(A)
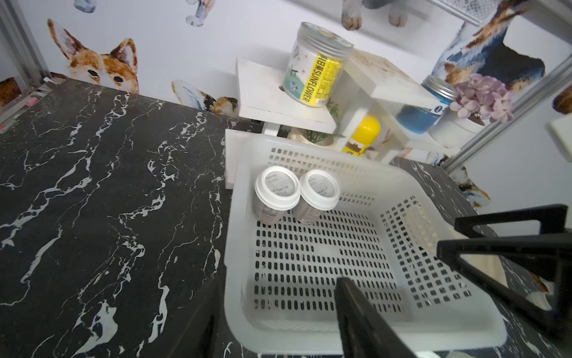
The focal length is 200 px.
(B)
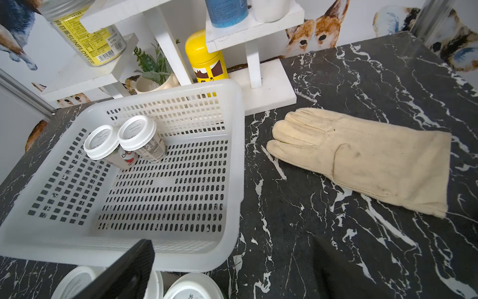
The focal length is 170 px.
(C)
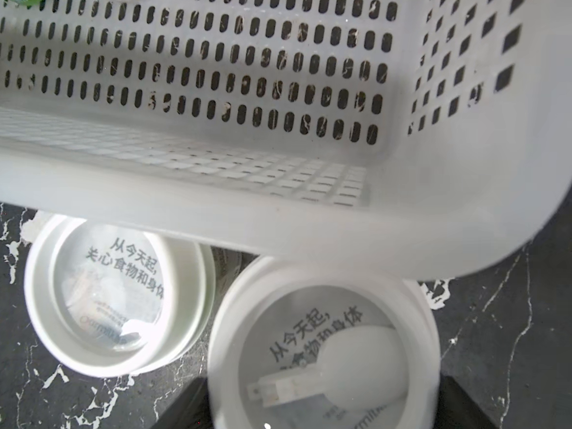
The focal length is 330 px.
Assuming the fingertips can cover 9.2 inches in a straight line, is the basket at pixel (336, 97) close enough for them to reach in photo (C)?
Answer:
Yes
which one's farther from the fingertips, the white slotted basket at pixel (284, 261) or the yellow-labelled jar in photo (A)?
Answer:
yellow-labelled jar
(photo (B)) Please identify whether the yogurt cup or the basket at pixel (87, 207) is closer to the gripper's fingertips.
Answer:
yogurt cup
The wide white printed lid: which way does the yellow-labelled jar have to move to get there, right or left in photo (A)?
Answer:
left
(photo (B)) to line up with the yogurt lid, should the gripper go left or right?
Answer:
left
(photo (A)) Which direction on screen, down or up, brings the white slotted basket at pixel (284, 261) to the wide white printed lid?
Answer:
up
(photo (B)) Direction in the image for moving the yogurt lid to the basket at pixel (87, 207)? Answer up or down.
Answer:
down
